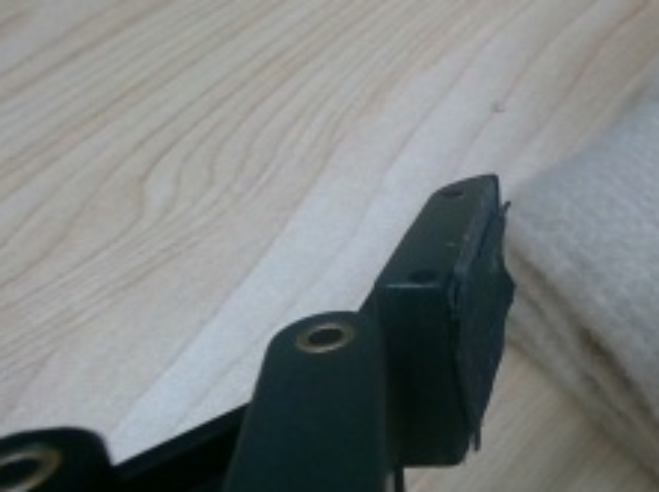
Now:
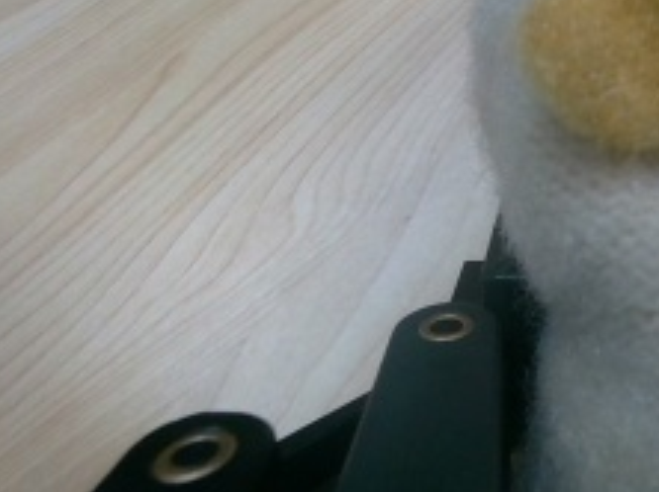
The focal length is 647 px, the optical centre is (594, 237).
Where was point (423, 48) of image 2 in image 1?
[331, 21]
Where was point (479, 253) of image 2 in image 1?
[385, 249]
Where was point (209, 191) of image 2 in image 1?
[33, 167]
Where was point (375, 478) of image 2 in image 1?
on the gripper
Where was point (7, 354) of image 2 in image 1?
out of view
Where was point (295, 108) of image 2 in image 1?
[164, 77]
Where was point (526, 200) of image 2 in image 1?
moved
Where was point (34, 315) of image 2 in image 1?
out of view
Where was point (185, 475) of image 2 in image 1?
on the gripper
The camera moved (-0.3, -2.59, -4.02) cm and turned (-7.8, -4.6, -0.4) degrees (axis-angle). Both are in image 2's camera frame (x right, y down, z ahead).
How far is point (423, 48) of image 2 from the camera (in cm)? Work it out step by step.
Same point in image 1: (331, 21)
Lens distortion: small
Without the rotation = (331, 21) rotated by (7.8, 4.6, 0.4) degrees = (379, -76)
Shift in y = -76 - 48 = -124 px
Pixels from centre = -76 - 237 = -313 px
Depth = (focal length · move down - pixels from centre · move ahead) / shift = (647 · (-2.59) - (-313) · (-4.02)) / (-124) = (-1675.73 - 1258.26) / (-124) = -2933.99 / (-124) = 23.7 cm
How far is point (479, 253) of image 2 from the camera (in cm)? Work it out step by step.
Same point in image 1: (385, 249)
Lens distortion: small
Without the rotation = (385, 249) rotated by (7.8, 4.6, 0.4) degrees = (440, 160)
Shift in y = 160 - 253 = -93 px
Pixels from centre = 160 - 237 = -77 px
Depth = (focal length · move down - pixels from centre · move ahead) / shift = (647 · (-2.59) - (-77) · (-4.02)) / (-93) = (-1675.73 - 309.54) / (-93) = -1985.27 / (-93) = 21.3 cm
